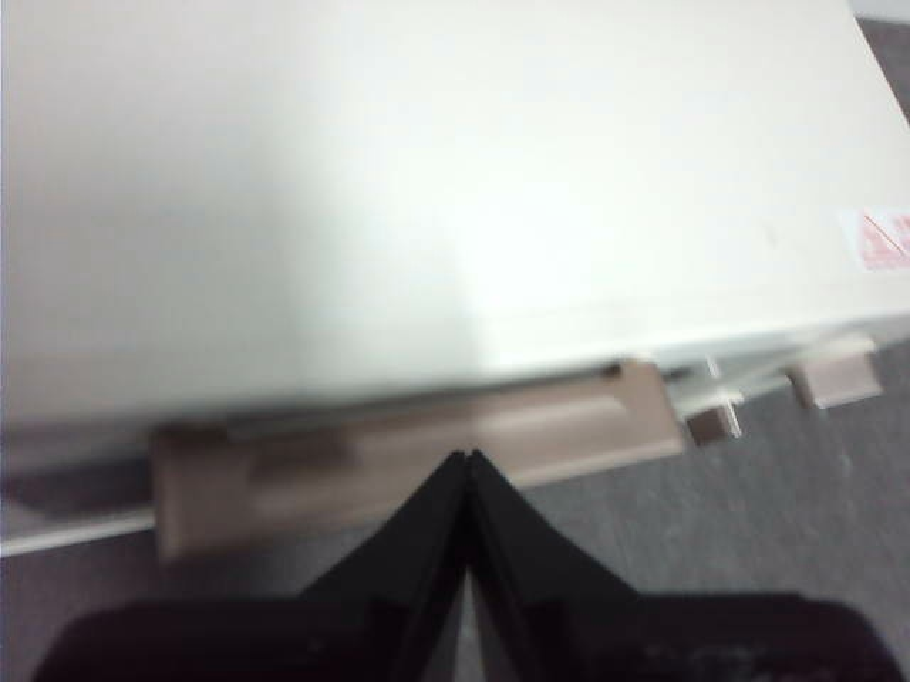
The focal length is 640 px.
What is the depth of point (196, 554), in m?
0.139
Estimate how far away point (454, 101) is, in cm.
18.9
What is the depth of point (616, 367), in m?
0.184
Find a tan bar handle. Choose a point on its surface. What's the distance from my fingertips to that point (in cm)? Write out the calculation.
Where the fingertips would meet: pixel (470, 497), depth ≈ 12.3 cm
Tan bar handle: pixel (414, 461), depth ≈ 15.8 cm
Ahead = object depth − fingertip depth = 15.8 − 12.3 = 3.5 cm
Right of the fingertips ≈ -1.4 cm
Down from the fingertips ≈ 0.0 cm
Distance = √(ahead² + right² + down²) = √(3.5² + (-1.4)² + 0.0²) = 3.8 cm
